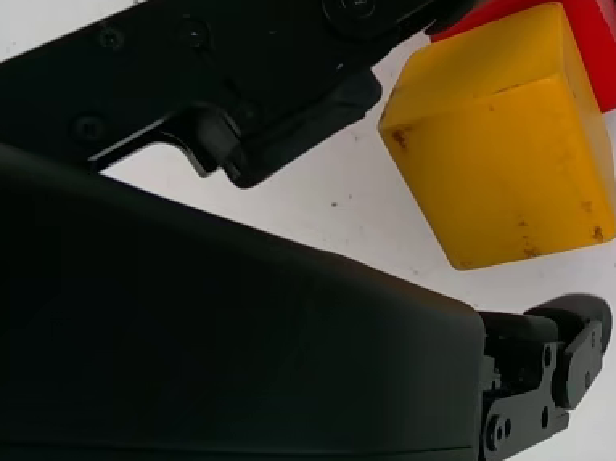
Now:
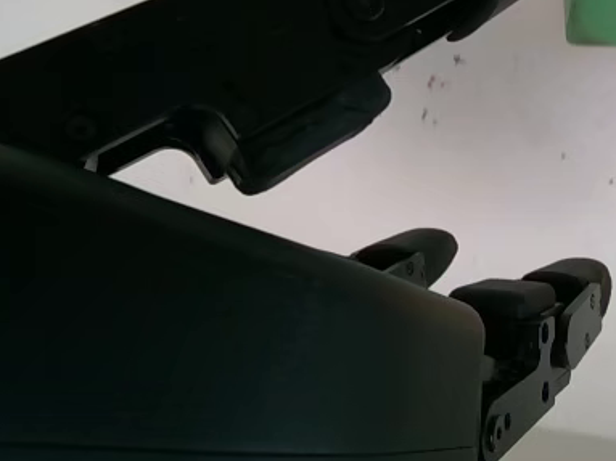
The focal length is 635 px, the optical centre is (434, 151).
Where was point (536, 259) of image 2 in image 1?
hidden
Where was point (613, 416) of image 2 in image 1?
out of view
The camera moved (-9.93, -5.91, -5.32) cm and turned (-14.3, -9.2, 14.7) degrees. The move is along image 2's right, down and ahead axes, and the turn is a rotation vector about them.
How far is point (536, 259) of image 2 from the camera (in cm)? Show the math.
Same point in image 1: hidden, so can't triangulate
Depth by eye ≈ 42.3 cm
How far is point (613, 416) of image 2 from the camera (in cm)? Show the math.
Same point in image 1: out of view, so can't triangulate
Depth by eye ≈ 66.2 cm
